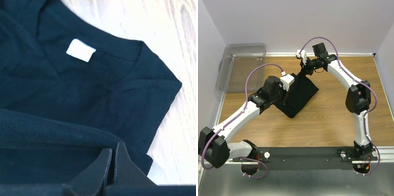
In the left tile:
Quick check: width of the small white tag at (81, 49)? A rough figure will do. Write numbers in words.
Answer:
two centimetres
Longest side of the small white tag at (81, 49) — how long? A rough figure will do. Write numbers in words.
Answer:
three centimetres
